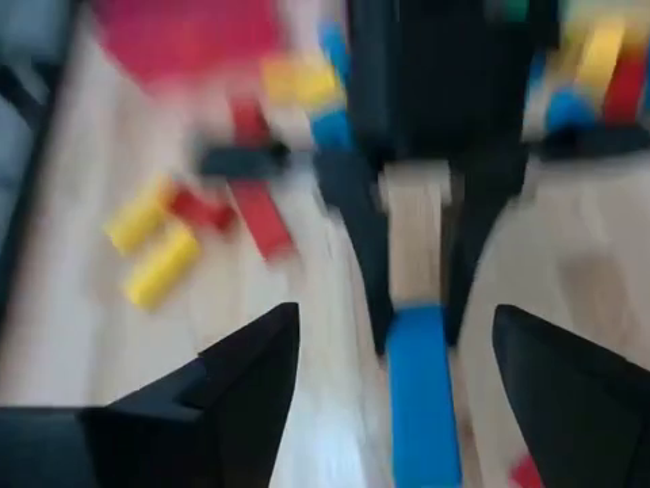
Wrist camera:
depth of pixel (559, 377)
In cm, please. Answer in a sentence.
Pixel (559, 377) appears at a camera distance of 7.5 cm.
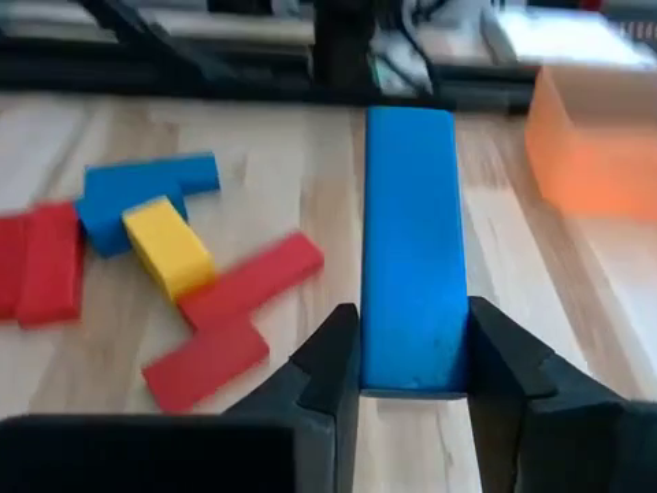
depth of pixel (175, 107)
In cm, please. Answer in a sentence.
Pixel (175, 107) appears at a camera distance of 40.7 cm.
